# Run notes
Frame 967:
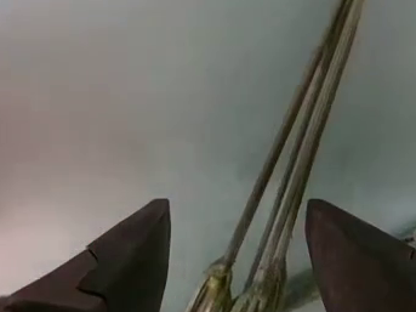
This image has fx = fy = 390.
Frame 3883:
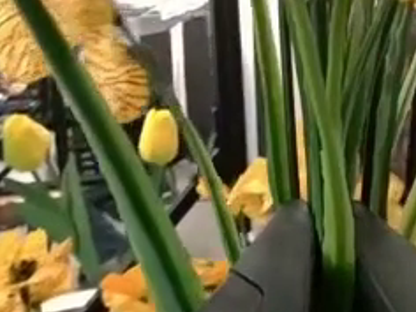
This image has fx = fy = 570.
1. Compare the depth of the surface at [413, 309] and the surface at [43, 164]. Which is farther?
The surface at [43, 164] is more distant.
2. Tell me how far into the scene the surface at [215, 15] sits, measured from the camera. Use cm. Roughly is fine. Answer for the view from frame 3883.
It's 79 cm away.
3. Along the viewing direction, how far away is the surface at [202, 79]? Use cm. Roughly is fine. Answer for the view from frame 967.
12 cm from the camera.
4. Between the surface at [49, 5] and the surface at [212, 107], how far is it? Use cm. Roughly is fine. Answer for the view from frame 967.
roughly 6 cm
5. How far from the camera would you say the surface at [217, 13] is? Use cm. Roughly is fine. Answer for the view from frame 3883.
Estimated at 79 cm.
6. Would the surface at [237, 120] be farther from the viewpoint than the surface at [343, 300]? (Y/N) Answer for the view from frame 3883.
Y
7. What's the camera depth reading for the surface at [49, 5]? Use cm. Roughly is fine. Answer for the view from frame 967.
12 cm from the camera.
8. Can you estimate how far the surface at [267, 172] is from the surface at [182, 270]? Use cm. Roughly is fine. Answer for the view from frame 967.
It comes to 5 cm.
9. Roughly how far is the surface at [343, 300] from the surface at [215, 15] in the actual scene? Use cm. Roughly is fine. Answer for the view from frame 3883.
I get 74 cm.
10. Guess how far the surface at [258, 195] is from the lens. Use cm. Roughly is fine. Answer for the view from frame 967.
It's about 13 cm away.
